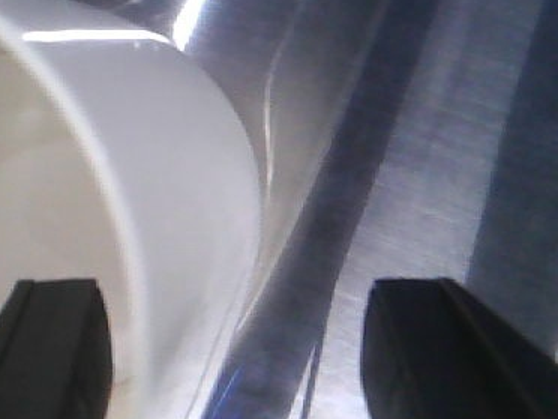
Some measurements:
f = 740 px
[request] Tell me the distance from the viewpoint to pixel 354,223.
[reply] I'd estimate 186 mm.
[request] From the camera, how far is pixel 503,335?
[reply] Maybe 98 mm.
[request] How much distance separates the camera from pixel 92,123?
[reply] Somewhere near 72 mm.
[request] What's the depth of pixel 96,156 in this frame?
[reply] About 71 mm.
